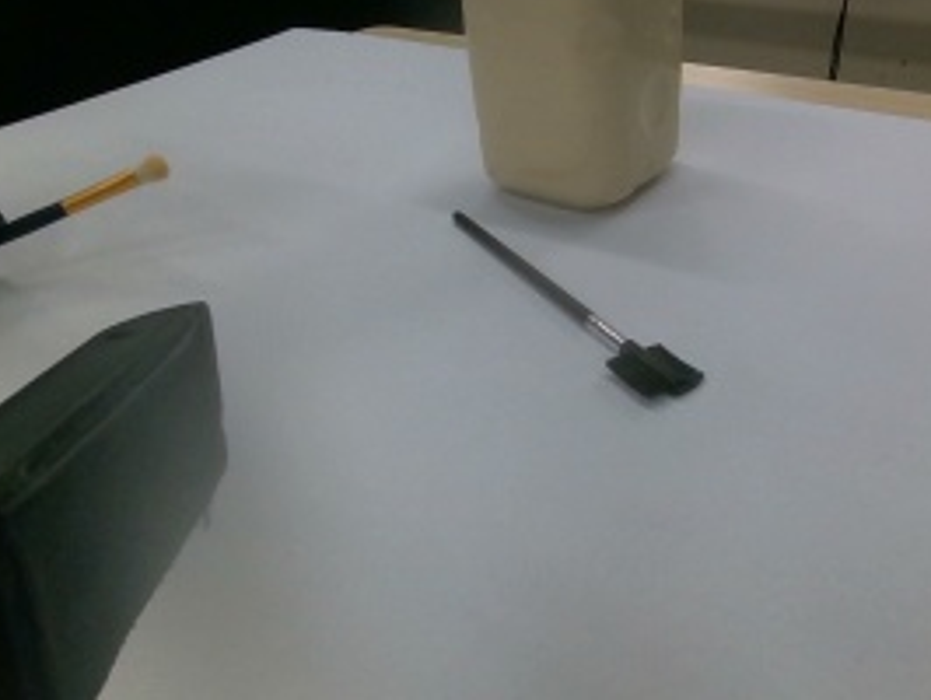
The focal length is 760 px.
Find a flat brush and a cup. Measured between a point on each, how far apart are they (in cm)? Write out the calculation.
Flat brush: at (572, 313), depth ≈ 29.8 cm
Cup: at (575, 68), depth ≈ 32.1 cm
Difference in the image plane ≈ 10.3 cm
Depth difference = 32.1 − 29.8 = 2.3 cm
Straight-line distance = √(difference in the image plane² + depth difference²) = √(10.3² + 2.3²) = 10.6 cm
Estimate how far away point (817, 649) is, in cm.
17.5
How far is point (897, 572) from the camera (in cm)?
19.0
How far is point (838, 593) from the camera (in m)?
0.187
